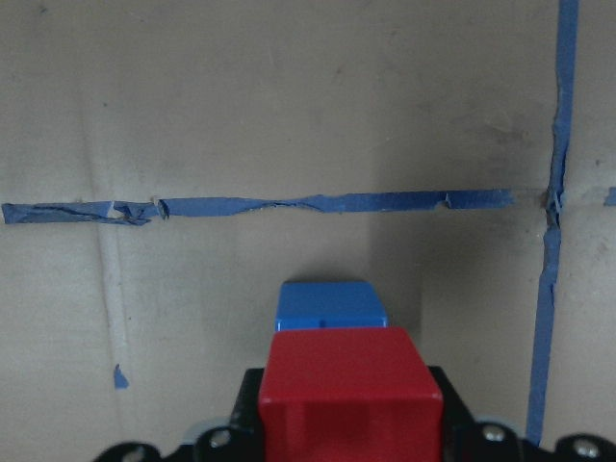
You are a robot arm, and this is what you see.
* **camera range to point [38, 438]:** 0.261 m
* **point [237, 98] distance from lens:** 0.225 m
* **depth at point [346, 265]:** 0.243 m
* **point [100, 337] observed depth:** 0.249 m
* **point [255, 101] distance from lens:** 0.225 m
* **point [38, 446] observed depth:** 0.262 m
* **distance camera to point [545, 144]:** 0.232 m
